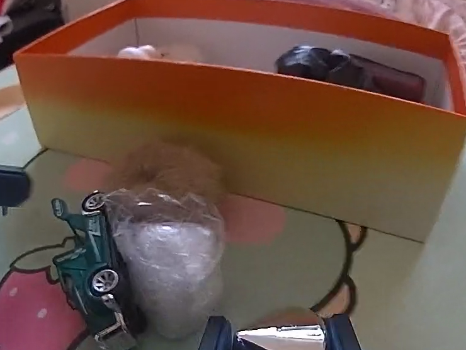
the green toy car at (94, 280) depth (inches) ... 5
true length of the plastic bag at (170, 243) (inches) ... 2
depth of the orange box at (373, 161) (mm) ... 150
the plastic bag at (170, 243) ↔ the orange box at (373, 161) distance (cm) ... 8
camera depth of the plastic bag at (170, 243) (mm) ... 122
